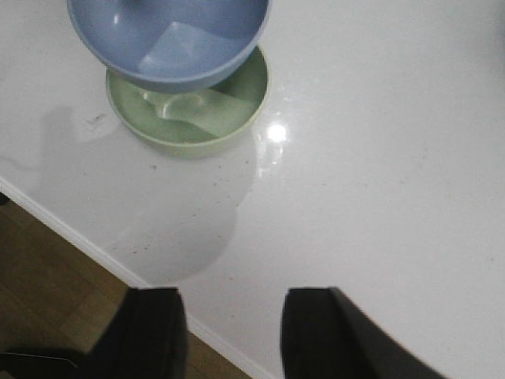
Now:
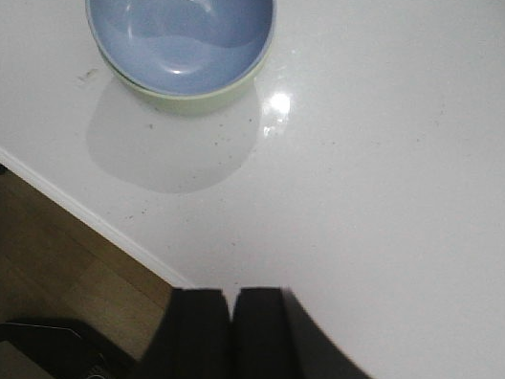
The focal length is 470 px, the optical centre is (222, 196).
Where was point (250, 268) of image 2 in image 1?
[245, 302]
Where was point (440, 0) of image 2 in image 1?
[422, 52]
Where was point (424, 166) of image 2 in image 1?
[408, 206]
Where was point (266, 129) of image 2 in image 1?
[261, 171]
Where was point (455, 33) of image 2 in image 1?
[436, 83]
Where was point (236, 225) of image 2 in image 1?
[233, 260]
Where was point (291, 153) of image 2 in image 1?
[284, 193]
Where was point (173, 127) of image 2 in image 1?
[175, 168]
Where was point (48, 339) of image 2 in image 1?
[46, 369]
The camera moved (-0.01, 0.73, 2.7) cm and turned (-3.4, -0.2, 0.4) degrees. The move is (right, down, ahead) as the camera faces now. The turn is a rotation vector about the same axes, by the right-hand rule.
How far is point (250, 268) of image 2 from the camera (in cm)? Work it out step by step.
Same point in image 1: (245, 302)
Lens distortion: small
With the camera's turn undone = (245, 302) rotated by (3.4, 0.2, -0.4) degrees = (247, 273)
Disparity in y = 273 − 268 = 5 px, too small to triangulate
Depth by eye ≈ 34.4 cm
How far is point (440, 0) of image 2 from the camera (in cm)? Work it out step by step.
Same point in image 1: (422, 52)
Lens distortion: small
With the camera's turn undone = (422, 52) rotated by (3.4, 0.2, -0.4) degrees = (427, 19)
Disparity in y = 19 − 0 = 19 px
Pixels from centre = 19 − 196 = -177 px
Depth = (focal length × move down − pixels from centre × move ahead) / disparity = (470 × 0.73 − (-177) × 2.7) / 19 = (343.1 − (-477.9)) / 19 = 821 / 19 = 43.2 cm
